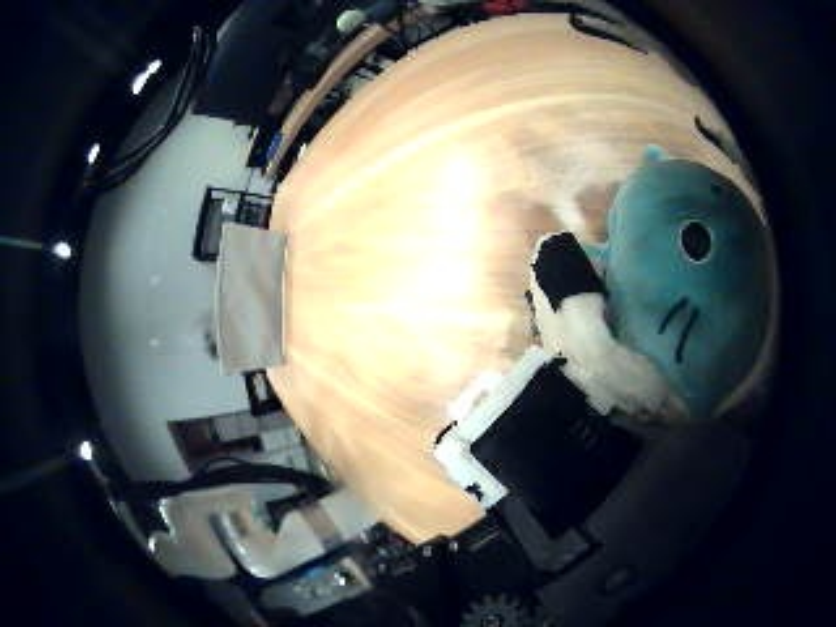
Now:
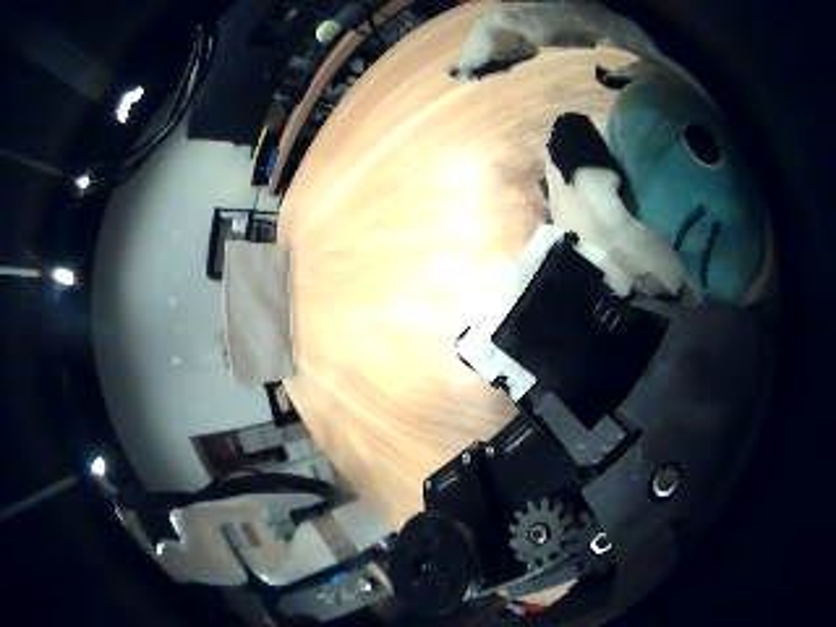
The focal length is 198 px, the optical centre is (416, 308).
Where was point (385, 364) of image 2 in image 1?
[382, 355]
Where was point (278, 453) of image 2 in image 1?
[252, 443]
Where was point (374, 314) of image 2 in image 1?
[375, 309]
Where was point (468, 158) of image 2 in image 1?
[479, 179]
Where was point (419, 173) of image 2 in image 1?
[431, 185]
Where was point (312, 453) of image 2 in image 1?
[288, 443]
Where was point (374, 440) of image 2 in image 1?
[364, 428]
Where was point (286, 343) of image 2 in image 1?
[276, 329]
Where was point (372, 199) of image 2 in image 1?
[382, 201]
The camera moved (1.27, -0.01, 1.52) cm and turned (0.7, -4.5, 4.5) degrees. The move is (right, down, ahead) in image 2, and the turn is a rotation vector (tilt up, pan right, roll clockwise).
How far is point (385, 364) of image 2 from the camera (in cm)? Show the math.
In image 1: (382, 355)
Lens distortion: small
Without the rotation = (382, 355) rotated by (-0.7, 4.5, -4.5) degrees = (402, 359)
Disparity in x = 402 - 385 = 17 px
Pixels from centre = 402 - 416 = -14 px
Depth = (focal length * move right - pixels from centre * move ahead) / disparity = (198 * 1.27 - (-14) * 1.52) / 17 = (251.46 - (-21.28)) / 17 = 272.74 / 17 = 16.0 cm
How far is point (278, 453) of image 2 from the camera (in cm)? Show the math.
In image 1: (252, 443)
Lens distortion: too large to triangulate
Depth by eye ≈ 222.7 cm
